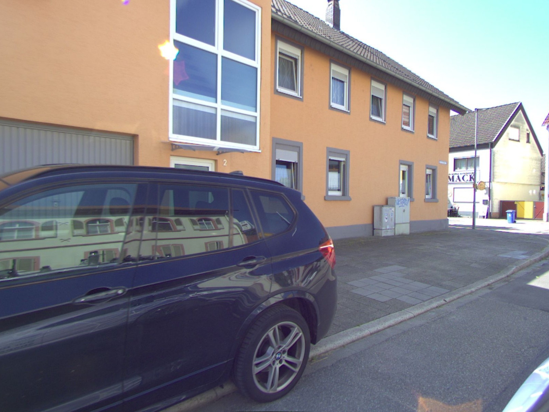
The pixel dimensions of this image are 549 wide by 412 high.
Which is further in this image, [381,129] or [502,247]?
[381,129]

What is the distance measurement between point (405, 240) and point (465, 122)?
29.6 metres

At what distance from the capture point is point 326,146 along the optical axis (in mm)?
10854

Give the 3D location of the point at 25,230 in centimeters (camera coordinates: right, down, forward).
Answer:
(-208, 19, 284)

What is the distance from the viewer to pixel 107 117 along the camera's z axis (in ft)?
18.0

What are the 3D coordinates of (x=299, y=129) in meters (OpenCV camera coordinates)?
(0.74, -2.15, 10.01)

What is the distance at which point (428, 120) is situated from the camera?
50.8ft

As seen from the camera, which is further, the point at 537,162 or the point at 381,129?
the point at 537,162

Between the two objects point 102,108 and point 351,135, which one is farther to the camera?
point 351,135

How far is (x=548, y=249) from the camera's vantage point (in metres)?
10.3

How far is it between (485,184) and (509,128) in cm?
560

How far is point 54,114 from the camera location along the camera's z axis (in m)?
4.96

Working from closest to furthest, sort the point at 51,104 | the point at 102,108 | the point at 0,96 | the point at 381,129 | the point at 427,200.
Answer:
the point at 0,96 < the point at 51,104 < the point at 102,108 < the point at 381,129 < the point at 427,200

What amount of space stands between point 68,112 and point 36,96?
1.41 ft

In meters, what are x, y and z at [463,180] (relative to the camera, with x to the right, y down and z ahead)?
(17.63, -2.26, 31.86)

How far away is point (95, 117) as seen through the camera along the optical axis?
5.31 m

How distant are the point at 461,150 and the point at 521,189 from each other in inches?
256

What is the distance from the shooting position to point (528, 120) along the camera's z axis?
32311mm

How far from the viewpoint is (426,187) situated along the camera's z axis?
15.6 metres

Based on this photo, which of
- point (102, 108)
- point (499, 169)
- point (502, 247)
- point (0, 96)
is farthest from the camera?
point (499, 169)

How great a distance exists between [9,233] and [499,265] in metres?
8.75

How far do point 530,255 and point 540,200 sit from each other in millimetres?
24047

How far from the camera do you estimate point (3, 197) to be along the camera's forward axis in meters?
1.62
